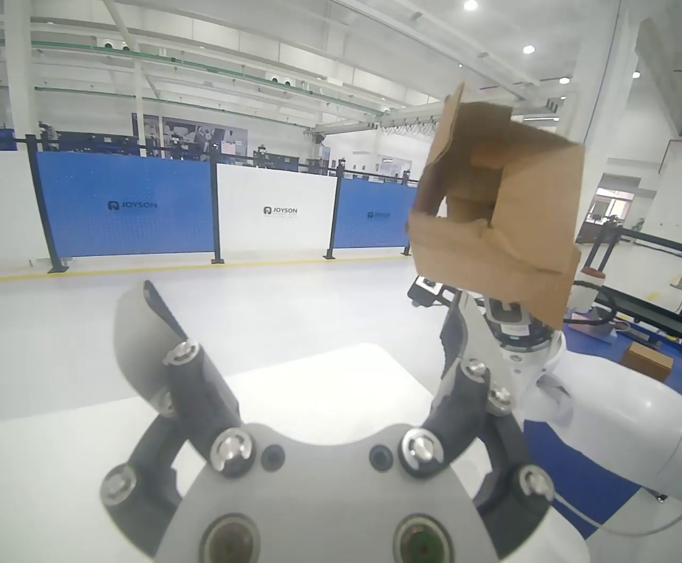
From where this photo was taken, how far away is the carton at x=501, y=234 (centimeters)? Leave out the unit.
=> 13
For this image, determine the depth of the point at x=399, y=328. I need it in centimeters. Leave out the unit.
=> 217
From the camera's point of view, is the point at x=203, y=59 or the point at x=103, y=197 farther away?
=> point at x=203, y=59
